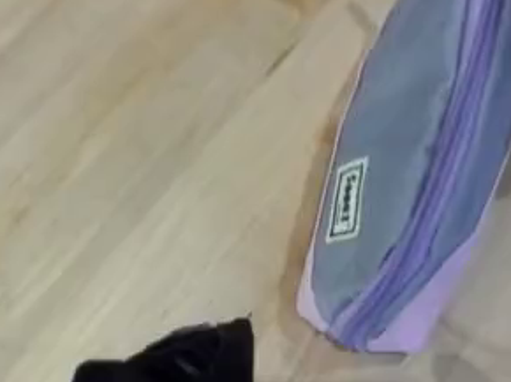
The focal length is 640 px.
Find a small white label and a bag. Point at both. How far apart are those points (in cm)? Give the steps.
Small white label: at (355, 169), depth ≈ 30.0 cm
Bag: at (437, 104), depth ≈ 27.5 cm
Offset in the image plane ≈ 3.9 cm
Depth offset = 30.0 - 27.5 = 2.5 cm
Total distance = sqrt(offset in the image plane^2 + depth offset^2) = sqrt(3.9^2 + 2.5^2) = 4.6 cm
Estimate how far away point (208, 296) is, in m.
0.34
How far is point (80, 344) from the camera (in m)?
0.34
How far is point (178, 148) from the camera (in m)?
0.37
